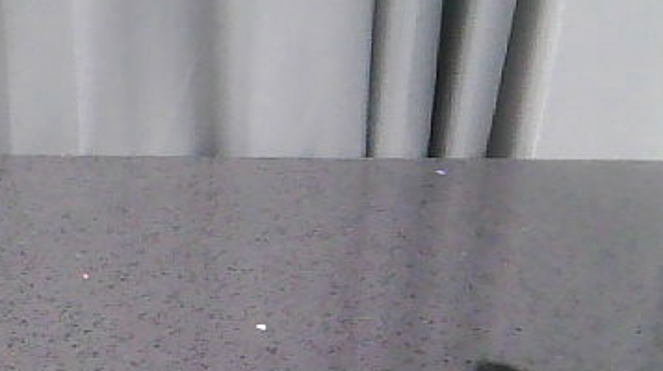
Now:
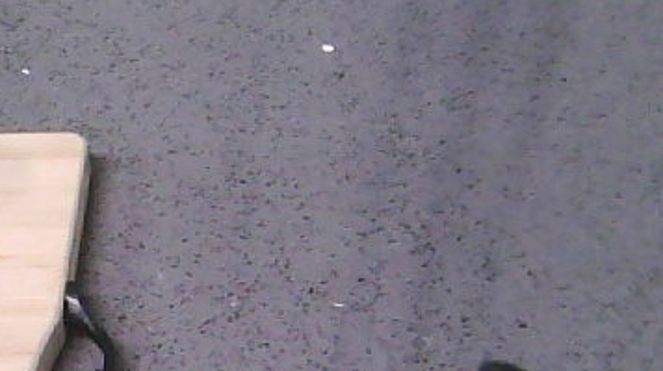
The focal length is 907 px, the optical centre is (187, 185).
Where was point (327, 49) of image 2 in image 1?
[261, 327]
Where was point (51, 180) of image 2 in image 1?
out of view
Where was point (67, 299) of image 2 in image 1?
out of view
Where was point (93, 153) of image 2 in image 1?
out of view
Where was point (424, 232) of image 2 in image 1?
out of view
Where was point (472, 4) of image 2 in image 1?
[387, 296]
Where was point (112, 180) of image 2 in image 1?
out of view
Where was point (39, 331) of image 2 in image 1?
out of view
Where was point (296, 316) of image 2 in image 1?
out of view
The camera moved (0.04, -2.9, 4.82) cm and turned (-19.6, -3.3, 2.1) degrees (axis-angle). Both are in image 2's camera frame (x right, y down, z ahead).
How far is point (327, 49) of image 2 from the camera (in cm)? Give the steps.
Match in image 1: (261, 327)
Lens distortion: small
Without the rotation = (261, 327) rotated by (19.6, 3.3, -2.1) degrees = (314, 10)
Parallax in y = 10 - 49 = -39 px
Pixels from centre = 10 - 185 = -175 px
Depth = (focal length * move down - pixels from centre * move ahead) / parallax = (907 * (-2.9) - (-175) * 4.82) / (-39) = (-2630.3 - (-843.5)) / (-39) = -1786.8 / (-39) = 45.8 cm
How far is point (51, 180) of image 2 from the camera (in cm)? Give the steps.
Match in image 1: out of view, so can't triangulate
Estimated depth: about 37.4 cm
